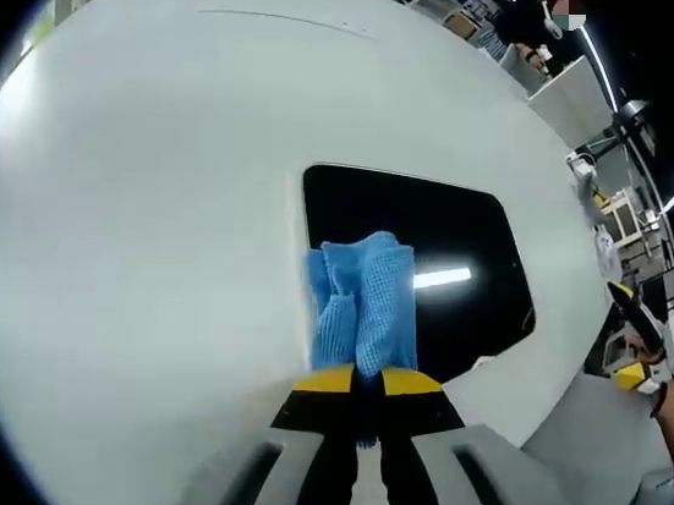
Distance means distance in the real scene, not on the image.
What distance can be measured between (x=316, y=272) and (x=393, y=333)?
51 mm

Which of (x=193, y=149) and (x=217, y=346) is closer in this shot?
(x=217, y=346)

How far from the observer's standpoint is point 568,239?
35.9 cm

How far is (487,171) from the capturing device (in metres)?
0.28

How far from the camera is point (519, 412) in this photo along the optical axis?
168 mm

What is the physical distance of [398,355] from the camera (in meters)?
0.11

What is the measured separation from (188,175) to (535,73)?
1.65 m

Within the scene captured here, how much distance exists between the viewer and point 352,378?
0.10 m

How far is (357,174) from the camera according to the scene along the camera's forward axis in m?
0.19

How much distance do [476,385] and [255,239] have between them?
191mm

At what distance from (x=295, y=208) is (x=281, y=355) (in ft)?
0.29

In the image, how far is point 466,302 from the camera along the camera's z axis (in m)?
0.18

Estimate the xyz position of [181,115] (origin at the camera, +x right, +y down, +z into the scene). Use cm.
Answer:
(-12.3, -10.6, 15.4)

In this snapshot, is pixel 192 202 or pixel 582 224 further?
pixel 582 224

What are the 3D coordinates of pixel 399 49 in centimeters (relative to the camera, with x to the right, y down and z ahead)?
(9.9, -36.2, 34.6)

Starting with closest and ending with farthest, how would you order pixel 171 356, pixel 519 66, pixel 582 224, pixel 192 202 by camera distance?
pixel 171 356 < pixel 192 202 < pixel 582 224 < pixel 519 66

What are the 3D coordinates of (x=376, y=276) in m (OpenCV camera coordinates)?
(0.019, 0.012, 0.125)

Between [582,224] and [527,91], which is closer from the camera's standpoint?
[582,224]

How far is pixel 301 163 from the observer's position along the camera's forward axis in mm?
176

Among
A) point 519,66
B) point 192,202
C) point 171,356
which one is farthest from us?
point 519,66

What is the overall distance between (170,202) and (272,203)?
0.216 ft

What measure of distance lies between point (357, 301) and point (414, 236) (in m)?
0.09

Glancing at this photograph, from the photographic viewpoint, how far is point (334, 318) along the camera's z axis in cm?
11.7
